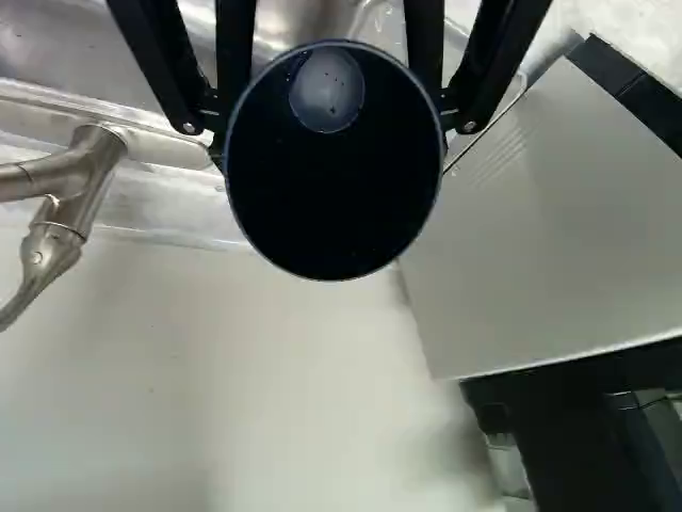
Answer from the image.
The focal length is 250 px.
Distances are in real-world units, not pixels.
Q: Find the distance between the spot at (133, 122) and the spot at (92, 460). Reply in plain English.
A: They're about 39.1 centimeters apart.
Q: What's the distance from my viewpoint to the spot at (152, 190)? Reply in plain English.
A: About 40.6 centimeters.
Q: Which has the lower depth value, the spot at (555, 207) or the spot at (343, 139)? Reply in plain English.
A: The spot at (343, 139).
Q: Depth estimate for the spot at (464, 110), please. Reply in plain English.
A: Around 11.4 centimeters.
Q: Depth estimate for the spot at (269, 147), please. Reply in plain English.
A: That's 14.2 centimeters.
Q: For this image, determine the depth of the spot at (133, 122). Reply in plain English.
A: The depth is 32.2 centimeters.
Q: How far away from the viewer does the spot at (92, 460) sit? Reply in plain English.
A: 25.6 centimeters.
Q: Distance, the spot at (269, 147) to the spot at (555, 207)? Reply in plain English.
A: Best guess: 30.0 centimeters.
